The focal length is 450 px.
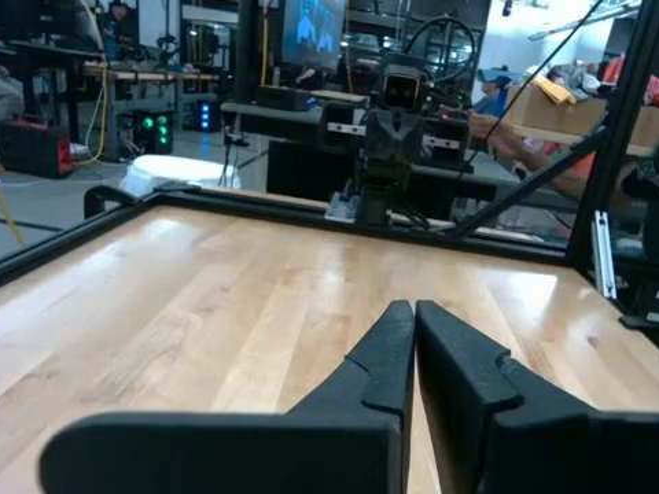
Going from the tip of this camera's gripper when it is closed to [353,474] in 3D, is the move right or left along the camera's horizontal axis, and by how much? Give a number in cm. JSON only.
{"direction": "left", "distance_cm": 1.8}

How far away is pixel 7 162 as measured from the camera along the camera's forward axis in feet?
13.75

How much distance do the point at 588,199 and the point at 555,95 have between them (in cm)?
157.0

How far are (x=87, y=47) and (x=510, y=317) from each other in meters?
5.09

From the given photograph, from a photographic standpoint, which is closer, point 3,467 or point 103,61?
point 3,467

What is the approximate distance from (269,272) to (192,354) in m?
0.20

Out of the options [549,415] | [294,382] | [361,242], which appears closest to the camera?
[549,415]

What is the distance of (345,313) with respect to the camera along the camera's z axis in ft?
1.64

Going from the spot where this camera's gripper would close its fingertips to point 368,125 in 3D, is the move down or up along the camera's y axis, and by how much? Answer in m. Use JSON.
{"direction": "up", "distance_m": 0.170}

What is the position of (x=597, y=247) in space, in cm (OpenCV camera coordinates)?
(43.6, 0.1, 68.2)

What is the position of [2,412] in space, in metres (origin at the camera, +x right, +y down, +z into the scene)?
(-0.220, 0.112, 0.319)

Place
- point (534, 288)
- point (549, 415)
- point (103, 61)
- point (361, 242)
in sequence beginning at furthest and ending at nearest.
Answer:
1. point (103, 61)
2. point (361, 242)
3. point (534, 288)
4. point (549, 415)

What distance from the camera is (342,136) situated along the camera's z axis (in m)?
0.59

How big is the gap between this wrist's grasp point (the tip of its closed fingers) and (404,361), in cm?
3.6

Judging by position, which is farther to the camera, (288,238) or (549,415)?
(288,238)

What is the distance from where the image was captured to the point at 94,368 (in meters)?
0.37

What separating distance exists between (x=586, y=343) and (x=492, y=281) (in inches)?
6.58

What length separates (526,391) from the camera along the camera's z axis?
0.06 m

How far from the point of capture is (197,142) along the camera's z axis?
5.76 m

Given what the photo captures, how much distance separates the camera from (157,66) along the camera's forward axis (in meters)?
4.88

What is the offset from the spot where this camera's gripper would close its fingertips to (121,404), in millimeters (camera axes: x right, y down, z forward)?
(-171, 94, 227)

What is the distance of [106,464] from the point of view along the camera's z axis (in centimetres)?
3.8

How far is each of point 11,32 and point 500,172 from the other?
4.68 meters

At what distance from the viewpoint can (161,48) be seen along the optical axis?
4833mm

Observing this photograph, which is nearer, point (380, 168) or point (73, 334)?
point (73, 334)

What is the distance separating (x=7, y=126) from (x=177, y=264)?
4.48m

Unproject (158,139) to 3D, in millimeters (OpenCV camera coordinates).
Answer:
(-1939, -1234, 5287)
